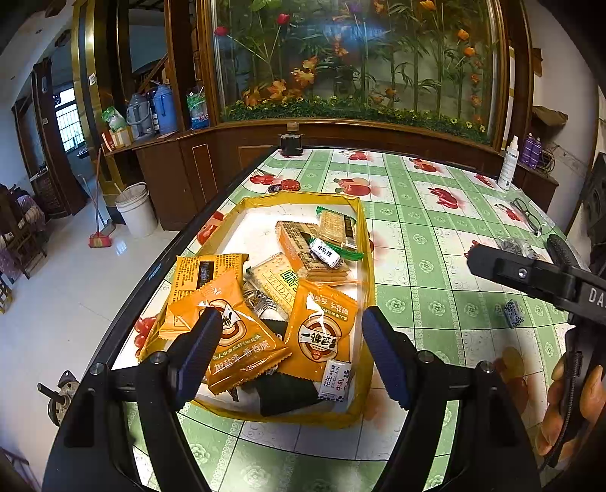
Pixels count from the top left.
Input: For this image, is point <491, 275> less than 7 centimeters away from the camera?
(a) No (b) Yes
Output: (a)
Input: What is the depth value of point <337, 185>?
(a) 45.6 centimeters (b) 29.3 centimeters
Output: (a)
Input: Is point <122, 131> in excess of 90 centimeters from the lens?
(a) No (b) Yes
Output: (b)
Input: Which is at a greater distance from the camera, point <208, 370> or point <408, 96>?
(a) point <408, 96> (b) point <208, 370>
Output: (a)
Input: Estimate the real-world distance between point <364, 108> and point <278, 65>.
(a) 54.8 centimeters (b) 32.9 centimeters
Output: (a)
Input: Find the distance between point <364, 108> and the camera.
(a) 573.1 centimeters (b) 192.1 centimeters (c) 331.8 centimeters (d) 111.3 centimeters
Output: (d)
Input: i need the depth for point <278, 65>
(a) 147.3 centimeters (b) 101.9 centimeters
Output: (b)
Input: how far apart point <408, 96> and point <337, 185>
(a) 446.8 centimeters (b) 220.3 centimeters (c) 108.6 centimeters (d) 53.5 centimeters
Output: (c)
